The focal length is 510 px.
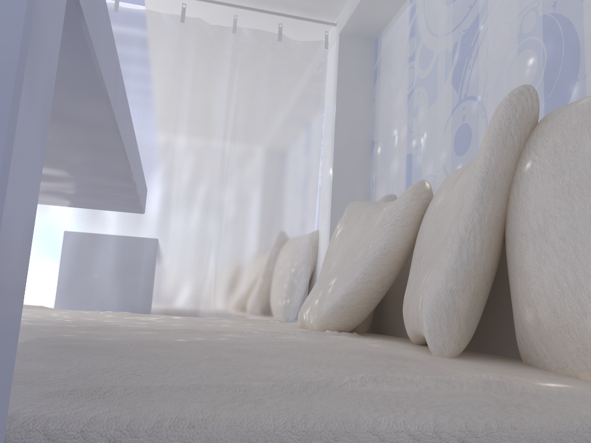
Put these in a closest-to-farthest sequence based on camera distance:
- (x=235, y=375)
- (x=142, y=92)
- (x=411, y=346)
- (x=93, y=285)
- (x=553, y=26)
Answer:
(x=235, y=375), (x=411, y=346), (x=553, y=26), (x=93, y=285), (x=142, y=92)

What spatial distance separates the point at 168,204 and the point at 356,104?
107 cm

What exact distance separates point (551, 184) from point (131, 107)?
2.06 meters

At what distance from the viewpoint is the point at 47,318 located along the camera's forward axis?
1.40 meters

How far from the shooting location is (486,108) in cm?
164

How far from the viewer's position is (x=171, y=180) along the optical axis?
244 centimetres

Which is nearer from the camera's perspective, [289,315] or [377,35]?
[289,315]

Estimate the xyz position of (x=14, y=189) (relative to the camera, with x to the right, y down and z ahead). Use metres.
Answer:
(-0.15, -0.02, 0.27)

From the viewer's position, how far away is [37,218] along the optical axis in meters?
2.28

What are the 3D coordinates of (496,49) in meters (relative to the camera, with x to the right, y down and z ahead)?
(0.63, -0.54, 1.61)

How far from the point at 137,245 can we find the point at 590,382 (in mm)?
2016

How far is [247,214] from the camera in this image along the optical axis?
2.49 metres

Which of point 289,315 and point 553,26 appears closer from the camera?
point 553,26

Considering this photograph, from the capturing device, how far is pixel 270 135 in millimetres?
2565

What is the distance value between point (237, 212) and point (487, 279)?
5.51 feet

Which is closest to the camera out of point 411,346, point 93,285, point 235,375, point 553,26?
point 235,375

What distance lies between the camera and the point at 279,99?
8.57 ft

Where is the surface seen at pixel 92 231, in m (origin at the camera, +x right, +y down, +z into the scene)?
(-0.91, 0.04, 2.29)

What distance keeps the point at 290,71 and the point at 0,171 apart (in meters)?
2.51

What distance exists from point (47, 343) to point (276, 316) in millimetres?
1786

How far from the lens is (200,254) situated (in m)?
2.38

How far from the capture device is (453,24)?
189 centimetres

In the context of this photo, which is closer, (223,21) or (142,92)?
(142,92)
